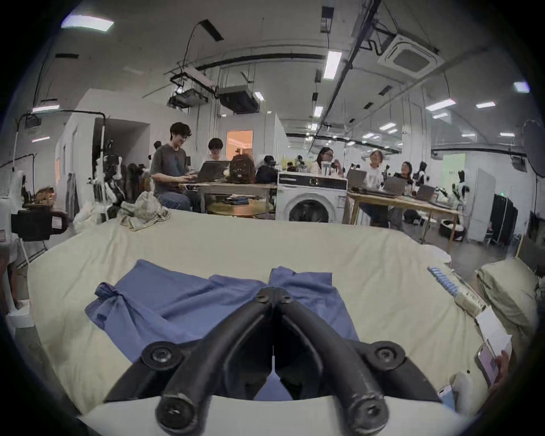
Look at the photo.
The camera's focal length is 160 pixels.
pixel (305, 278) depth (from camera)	402mm.
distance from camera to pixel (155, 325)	238mm.
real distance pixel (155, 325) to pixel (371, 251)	792mm.
